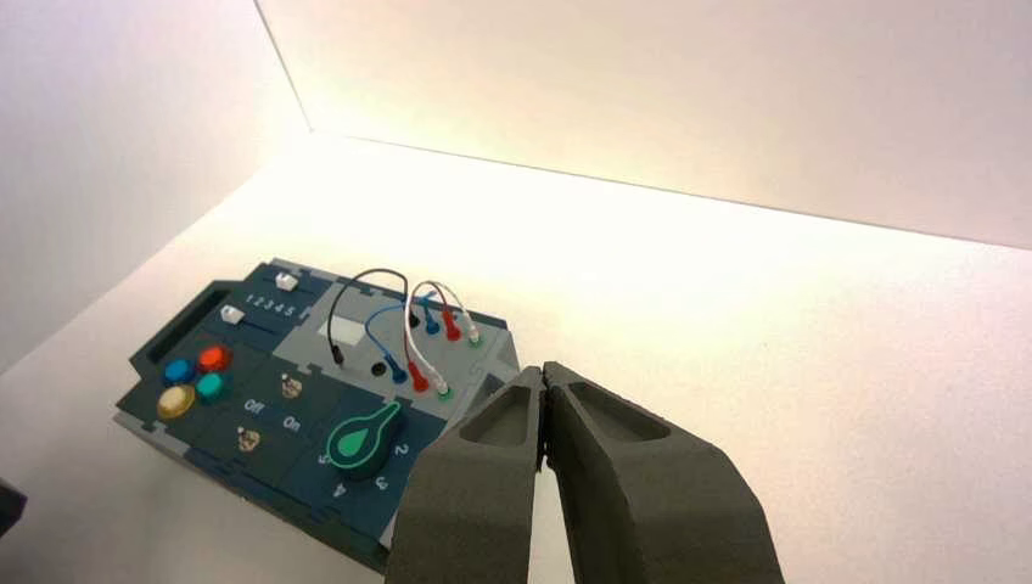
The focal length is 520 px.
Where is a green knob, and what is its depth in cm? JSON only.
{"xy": [359, 438], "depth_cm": 38.4}
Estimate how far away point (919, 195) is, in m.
0.496
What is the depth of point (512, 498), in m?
0.072
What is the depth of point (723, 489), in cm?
7.3
